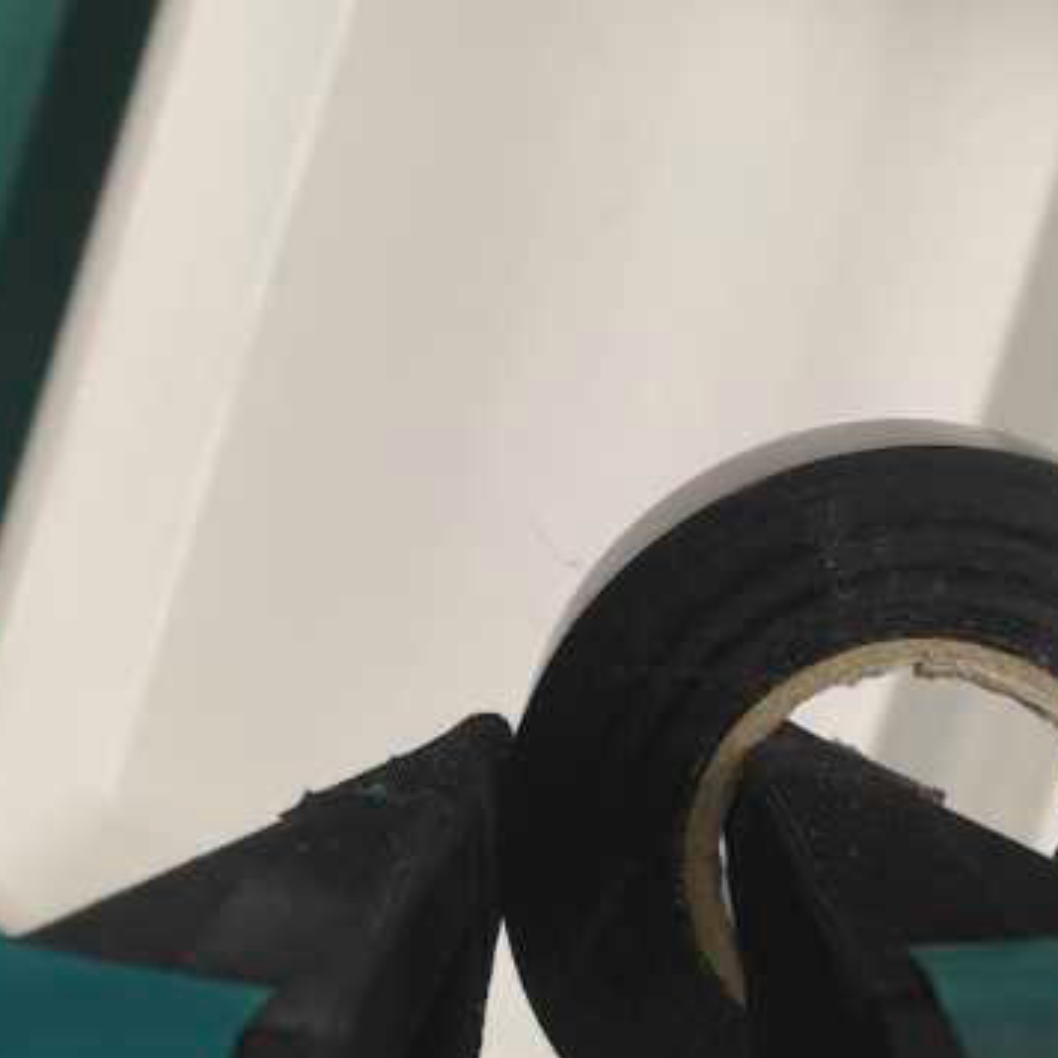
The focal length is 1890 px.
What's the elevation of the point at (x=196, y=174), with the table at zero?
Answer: It's 2.6 centimetres up.
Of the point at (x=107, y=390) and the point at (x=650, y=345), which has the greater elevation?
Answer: The point at (x=107, y=390) is higher.
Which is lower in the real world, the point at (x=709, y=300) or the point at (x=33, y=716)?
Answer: The point at (x=709, y=300) is lower.
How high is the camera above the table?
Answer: It's 41.4 centimetres up.
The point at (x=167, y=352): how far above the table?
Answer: It's 1.8 centimetres up.
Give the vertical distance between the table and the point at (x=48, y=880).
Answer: It's 2.7 centimetres up.
